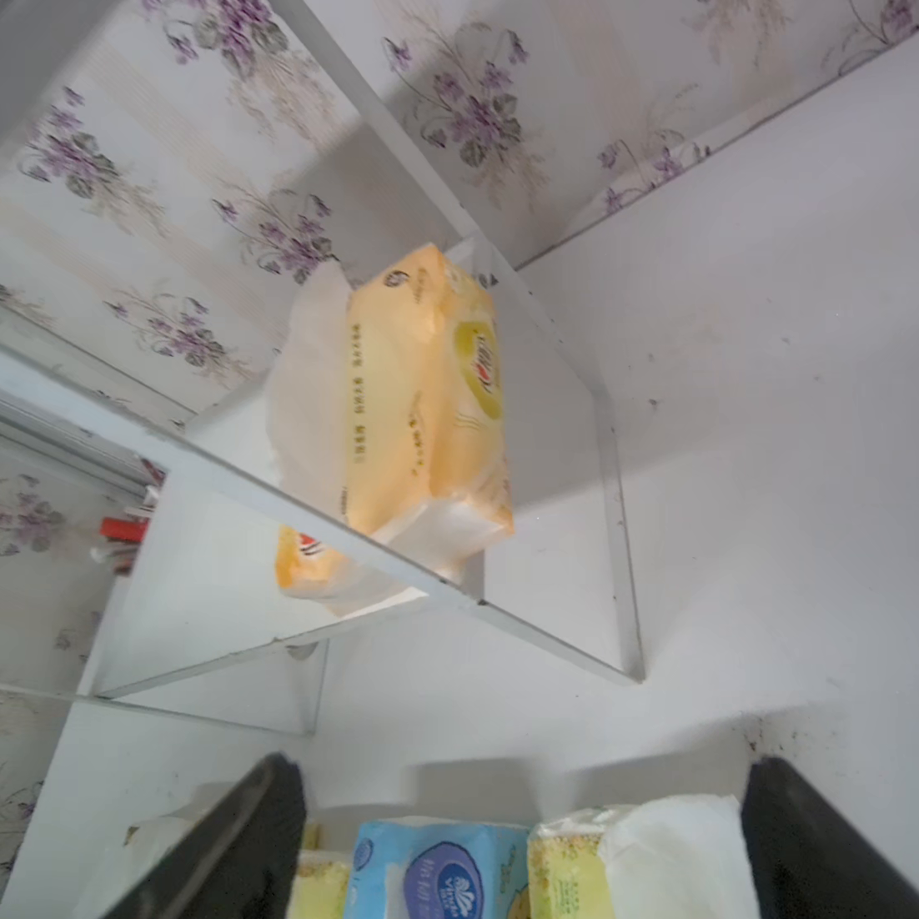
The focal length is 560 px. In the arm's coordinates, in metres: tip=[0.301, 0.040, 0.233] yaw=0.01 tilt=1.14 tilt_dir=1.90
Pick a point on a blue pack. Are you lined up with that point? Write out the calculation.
Blue pack: at (435, 902)
Going straight down, the gripper lands at: (793, 836)
Error right in the picture ≈ -0.156 m
Error up in the picture ≈ -0.026 m
Picture right, in the arm's axes = (cos(yaw), sin(yaw)) = (cos(0.01), sin(0.01)) = (1.000, 0.010)
Picture up, in the arm's axes = (-sin(yaw), cos(yaw)) = (-0.010, 1.000)
Move = error right × picture right + error up × picture up = -0.156 × (1.000, 0.010) + (-0.026) × (-0.010, 1.000) = (-0.156, -0.028) m
Target = tip + move = (0.301, 0.040) + (-0.156, -0.028) = (0.145, 0.012) m
Distance to move = √((-0.156)² + (-0.028)²) = 0.158 m
Lined up (within 0.02 m)? 0.158 ≥ 0.02, so no
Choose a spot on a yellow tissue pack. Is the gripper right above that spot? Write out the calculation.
Yellow tissue pack: at (424, 499)
Going straight down, the gripper lands at: (793, 836)
Error right in the picture ≈ -0.054 m
Error up in the picture ≈ 0.083 m
Picture right, in the arm's axes = (cos(yaw), sin(yaw)) = (cos(0.01), sin(0.01)) = (1.000, 0.010)
Picture up, in the arm's axes = (-sin(yaw), cos(yaw)) = (-0.010, 1.000)
Move = error right × picture right + error up × picture up = -0.054 × (1.000, 0.010) + 0.083 × (-0.010, 1.000) = (-0.055, 0.082) m
Target = tip + move = (0.301, 0.040) + (-0.055, 0.082) = (0.246, 0.122) m
Distance to move = √((-0.055)² + 0.082²) = 0.099 m
Lined up (within 0.02 m)? 0.099 ≥ 0.02, so no
